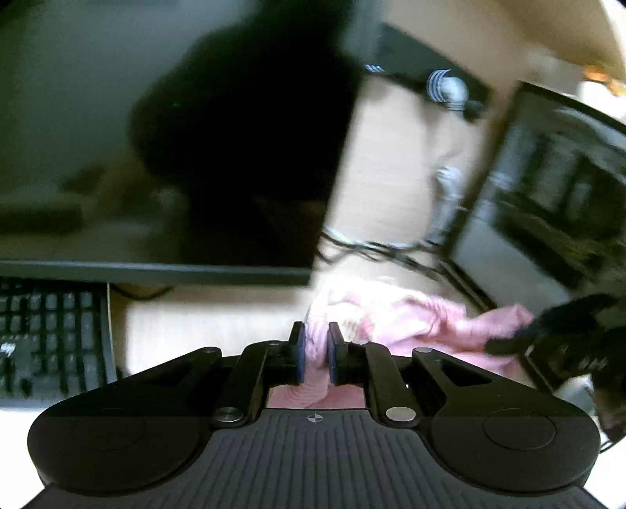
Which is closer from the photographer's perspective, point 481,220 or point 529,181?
point 529,181

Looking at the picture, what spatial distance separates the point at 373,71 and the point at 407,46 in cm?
7.7

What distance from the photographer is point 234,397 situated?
2.67 inches

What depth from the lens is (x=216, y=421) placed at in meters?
0.06

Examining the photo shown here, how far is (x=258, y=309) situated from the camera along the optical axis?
342 mm

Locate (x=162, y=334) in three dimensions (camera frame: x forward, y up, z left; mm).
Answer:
(268, -75, 156)

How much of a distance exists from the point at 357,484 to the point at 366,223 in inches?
19.62

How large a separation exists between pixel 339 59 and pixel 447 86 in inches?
11.24

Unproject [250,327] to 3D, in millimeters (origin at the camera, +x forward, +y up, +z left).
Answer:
(315, -73, 70)

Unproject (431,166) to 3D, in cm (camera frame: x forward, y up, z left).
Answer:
(49.9, 17.8, -22.0)

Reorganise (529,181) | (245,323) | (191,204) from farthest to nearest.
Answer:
1. (529,181)
2. (245,323)
3. (191,204)

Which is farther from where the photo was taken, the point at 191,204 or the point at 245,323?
the point at 245,323

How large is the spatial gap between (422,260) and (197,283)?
1.440 feet

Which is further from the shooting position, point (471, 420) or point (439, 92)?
point (439, 92)

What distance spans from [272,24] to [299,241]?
171 mm

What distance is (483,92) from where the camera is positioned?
416 millimetres

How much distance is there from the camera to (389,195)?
50.6cm

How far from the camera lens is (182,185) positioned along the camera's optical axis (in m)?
0.19

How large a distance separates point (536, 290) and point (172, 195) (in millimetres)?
493

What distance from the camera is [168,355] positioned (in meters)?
0.25

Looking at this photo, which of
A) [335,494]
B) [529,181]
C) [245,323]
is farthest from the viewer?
[529,181]

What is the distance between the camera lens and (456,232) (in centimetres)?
52.9

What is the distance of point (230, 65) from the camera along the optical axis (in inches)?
6.10
